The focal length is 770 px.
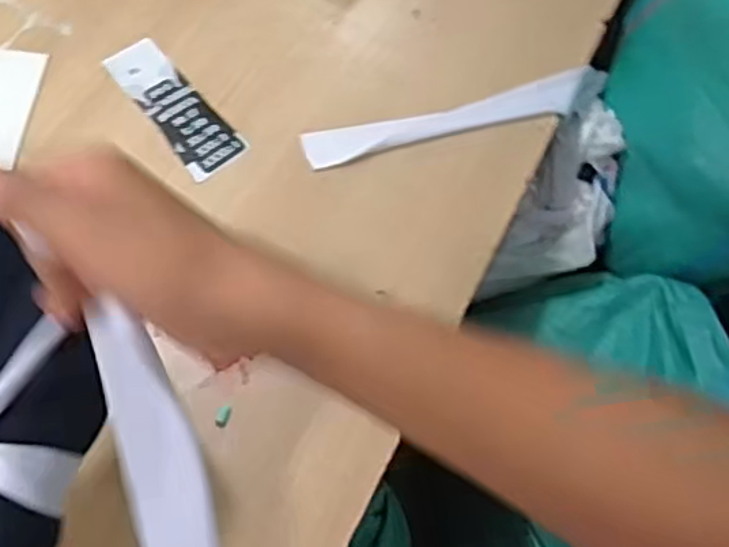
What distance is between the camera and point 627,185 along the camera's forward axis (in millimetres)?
1092

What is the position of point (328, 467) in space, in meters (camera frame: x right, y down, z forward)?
(-0.037, 0.170, 0.725)

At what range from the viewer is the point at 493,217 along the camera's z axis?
0.85 metres

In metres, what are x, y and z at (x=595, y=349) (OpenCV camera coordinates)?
(0.281, 0.087, 1.053)

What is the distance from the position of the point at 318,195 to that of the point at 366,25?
27.7 cm

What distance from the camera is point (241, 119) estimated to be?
86.8cm

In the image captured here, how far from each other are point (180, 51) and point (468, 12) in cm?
38.2

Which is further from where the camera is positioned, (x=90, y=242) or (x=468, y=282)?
(x=468, y=282)

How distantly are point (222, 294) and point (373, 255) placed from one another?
0.51 m

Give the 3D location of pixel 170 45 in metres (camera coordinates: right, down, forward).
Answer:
(-0.239, -0.281, 0.902)

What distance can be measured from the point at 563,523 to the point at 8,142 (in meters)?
0.71

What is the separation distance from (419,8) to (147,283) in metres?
0.80

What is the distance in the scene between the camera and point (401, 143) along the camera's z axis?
862 millimetres

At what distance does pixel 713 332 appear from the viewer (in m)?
1.00

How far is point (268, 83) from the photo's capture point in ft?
2.93

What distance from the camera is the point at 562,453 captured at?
0.34 metres

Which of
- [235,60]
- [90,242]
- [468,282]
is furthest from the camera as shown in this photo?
[235,60]

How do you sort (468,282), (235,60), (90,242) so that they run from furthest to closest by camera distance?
(235,60) → (468,282) → (90,242)

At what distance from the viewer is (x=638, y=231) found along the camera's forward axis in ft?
3.63

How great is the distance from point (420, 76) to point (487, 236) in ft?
0.77

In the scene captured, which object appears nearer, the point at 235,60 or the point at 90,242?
the point at 90,242

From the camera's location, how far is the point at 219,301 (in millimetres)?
305
